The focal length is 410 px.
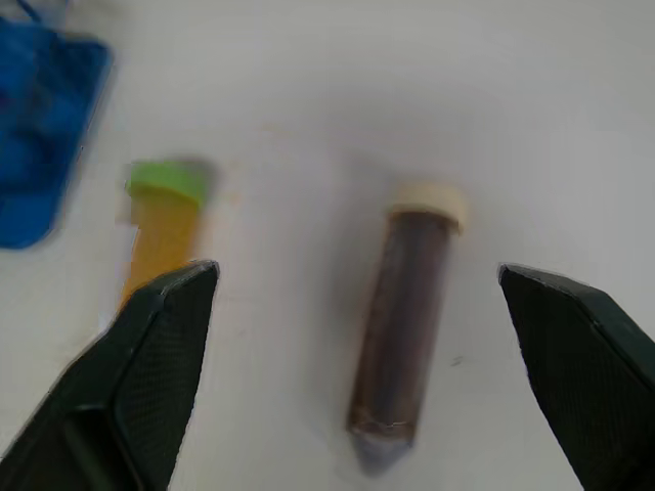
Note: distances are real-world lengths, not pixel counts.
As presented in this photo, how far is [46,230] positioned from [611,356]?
9.12 inches

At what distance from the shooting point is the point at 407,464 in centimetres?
16.2

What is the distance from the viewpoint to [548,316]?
0.08 meters

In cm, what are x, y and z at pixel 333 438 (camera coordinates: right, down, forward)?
(0.4, 8.1, 16.8)

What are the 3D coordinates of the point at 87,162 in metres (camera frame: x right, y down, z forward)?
(-0.129, -0.044, 0.217)

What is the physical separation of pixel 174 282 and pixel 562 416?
0.08 m

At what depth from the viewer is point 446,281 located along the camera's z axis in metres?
0.18

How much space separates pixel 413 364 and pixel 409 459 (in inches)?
1.59

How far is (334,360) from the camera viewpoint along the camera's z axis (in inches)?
7.05

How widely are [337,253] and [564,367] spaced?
128mm

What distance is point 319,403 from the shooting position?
0.17 m

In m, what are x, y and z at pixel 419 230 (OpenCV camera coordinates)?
(0.040, -0.006, 0.172)

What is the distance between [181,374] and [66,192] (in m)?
0.18

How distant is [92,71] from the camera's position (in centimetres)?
23.3

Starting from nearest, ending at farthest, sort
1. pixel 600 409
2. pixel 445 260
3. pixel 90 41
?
pixel 600 409, pixel 445 260, pixel 90 41

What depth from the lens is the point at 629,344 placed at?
6.2cm

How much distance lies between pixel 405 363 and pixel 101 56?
24.1cm

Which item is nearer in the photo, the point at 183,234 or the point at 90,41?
the point at 183,234

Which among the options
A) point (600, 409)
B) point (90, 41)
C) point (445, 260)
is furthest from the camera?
point (90, 41)

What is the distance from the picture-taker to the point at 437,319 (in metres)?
0.18

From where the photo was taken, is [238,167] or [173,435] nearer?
[173,435]

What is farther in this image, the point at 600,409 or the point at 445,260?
the point at 445,260

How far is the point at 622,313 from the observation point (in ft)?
0.22
